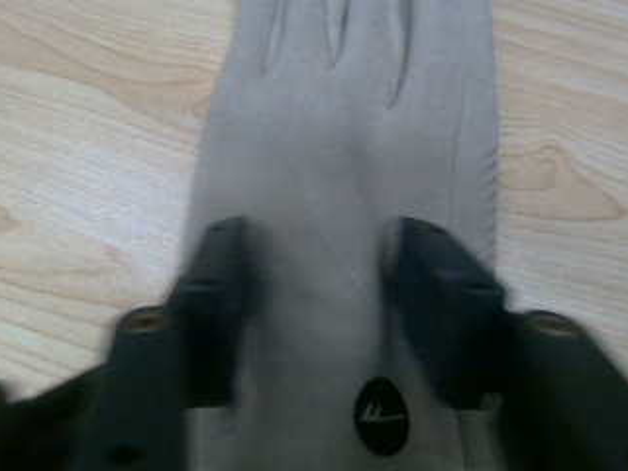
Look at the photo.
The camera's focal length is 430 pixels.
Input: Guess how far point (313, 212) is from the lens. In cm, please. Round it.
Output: around 10 centimetres
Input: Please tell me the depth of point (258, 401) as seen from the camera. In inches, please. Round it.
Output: around 3 inches
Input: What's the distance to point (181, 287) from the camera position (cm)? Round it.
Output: around 7 centimetres
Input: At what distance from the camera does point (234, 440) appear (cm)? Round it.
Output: around 8 centimetres
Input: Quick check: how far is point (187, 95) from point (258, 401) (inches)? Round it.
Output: around 4 inches
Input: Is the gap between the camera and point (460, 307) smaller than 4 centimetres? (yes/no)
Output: no
